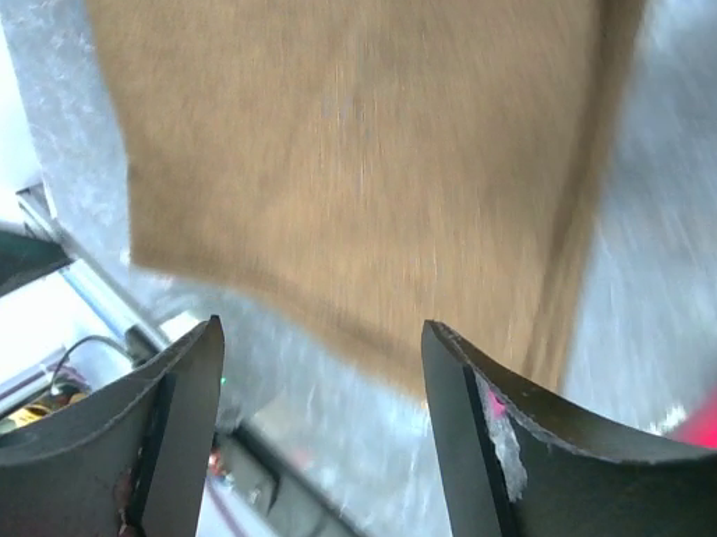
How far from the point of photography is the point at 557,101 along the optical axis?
155 millimetres

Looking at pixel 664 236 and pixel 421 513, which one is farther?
pixel 421 513

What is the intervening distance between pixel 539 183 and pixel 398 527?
0.838ft

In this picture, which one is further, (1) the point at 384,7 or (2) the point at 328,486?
(2) the point at 328,486

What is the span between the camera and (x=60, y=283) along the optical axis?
1.943 feet

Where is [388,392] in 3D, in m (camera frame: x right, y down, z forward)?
(0.015, 0.062, 0.278)

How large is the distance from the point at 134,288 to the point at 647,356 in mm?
397

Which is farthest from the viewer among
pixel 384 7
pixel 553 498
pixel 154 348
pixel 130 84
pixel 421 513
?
pixel 154 348

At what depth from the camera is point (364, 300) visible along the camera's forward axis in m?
0.248

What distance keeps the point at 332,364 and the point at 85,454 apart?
0.240 metres

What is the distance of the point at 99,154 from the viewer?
1.232ft

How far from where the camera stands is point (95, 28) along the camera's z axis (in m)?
0.259

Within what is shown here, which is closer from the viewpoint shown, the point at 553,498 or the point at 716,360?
the point at 553,498

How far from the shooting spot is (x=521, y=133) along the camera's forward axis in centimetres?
16.6

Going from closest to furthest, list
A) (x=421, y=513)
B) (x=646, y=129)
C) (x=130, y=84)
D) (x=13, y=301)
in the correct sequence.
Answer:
(x=646, y=129) → (x=130, y=84) → (x=421, y=513) → (x=13, y=301)

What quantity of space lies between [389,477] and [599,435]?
0.264m

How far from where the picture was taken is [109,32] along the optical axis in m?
0.255

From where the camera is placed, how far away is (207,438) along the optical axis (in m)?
0.126

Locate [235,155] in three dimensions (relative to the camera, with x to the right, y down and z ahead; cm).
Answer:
(-6.0, -5.4, 25.9)

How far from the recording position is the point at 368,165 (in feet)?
0.679

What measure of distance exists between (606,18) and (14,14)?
39.4 centimetres

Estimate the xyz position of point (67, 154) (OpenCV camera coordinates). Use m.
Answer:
(-0.230, -0.090, 0.416)

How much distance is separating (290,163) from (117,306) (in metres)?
0.346
